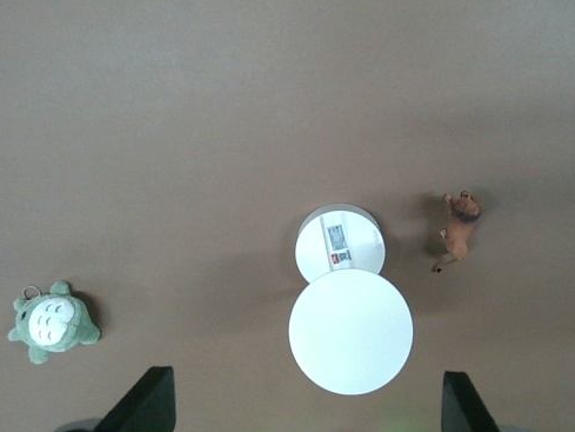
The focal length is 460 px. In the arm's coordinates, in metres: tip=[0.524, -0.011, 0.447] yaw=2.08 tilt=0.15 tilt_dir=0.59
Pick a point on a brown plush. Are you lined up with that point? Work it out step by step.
Brown plush: pixel (466, 208)
Going straight down, the gripper lands at: (325, 190)
Offset right in the picture ≈ 0.169 m
Offset up in the picture ≈ -0.014 m
Picture right, in the arm's axes = (cos(yaw), sin(yaw)) = (cos(2.08), sin(2.08)) = (-0.487, 0.873)
Picture up, in the arm's axes = (-sin(yaw), cos(yaw)) = (-0.873, -0.487)
Move = offset right × picture right + offset up × picture up = 0.169 × (-0.487, 0.873) + (-0.014) × (-0.873, -0.487) = (-0.070, 0.154) m
New position = tip + move = (0.524, -0.011) + (-0.070, 0.154) = (0.454, 0.143) m
Length of the move = √((-0.070)² + 0.154²) = 0.169 m
Lined up (within 0.02 m)? 0.169 ≥ 0.02, so no
